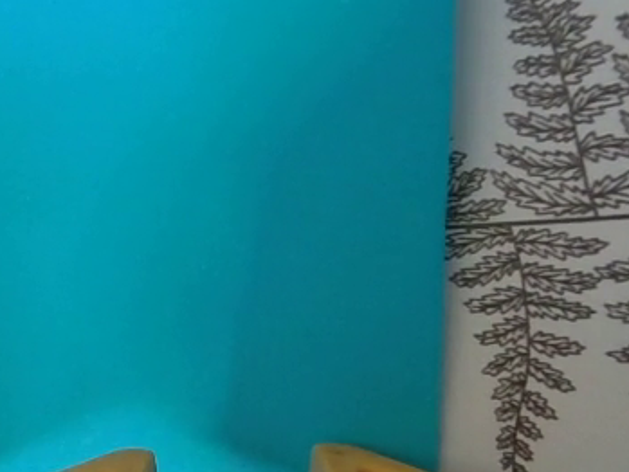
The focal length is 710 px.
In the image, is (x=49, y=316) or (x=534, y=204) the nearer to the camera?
(x=534, y=204)

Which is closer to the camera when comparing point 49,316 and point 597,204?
point 597,204

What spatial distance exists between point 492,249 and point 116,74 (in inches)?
2.12

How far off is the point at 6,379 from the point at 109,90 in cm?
5.1

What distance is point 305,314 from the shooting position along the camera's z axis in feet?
0.293

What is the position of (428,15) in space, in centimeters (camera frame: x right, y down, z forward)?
(1.2, -2.3, 7.7)

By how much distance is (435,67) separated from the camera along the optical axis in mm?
78

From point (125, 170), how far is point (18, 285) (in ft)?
0.095

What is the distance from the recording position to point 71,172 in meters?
0.101

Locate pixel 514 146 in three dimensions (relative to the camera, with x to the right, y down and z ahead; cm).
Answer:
(2.1, -0.9, 7.7)

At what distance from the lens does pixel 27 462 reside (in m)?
0.112

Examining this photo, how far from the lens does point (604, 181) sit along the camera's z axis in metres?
0.074

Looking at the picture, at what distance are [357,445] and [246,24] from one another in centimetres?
5.4

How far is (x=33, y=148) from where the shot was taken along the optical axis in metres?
0.103

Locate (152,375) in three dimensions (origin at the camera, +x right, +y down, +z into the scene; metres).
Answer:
(-0.024, 0.020, 0.101)

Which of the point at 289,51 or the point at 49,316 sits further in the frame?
the point at 49,316

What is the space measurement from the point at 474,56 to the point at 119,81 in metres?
0.047

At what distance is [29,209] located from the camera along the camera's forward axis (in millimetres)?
105

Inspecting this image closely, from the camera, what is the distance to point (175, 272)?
9.6cm

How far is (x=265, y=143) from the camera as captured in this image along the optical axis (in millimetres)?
87
